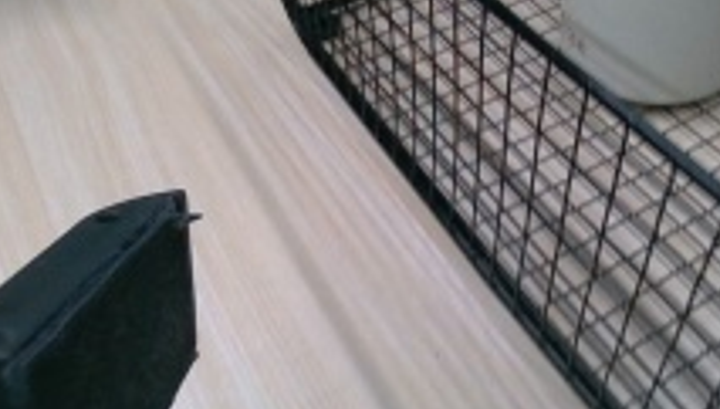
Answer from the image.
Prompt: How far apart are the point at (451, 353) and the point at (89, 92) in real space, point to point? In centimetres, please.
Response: As the crow flies, the point at (451, 353) to the point at (89, 92) is 21cm.

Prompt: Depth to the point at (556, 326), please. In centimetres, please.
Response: Measured from the camera, the point at (556, 326) is 23cm away.

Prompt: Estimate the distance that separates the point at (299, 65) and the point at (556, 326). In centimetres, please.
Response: As the crow flies, the point at (299, 65) to the point at (556, 326) is 17cm.

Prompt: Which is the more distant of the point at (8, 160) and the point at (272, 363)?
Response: Between the point at (8, 160) and the point at (272, 363), the object deeper in the scene is the point at (8, 160).

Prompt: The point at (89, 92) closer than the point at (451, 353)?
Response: nope

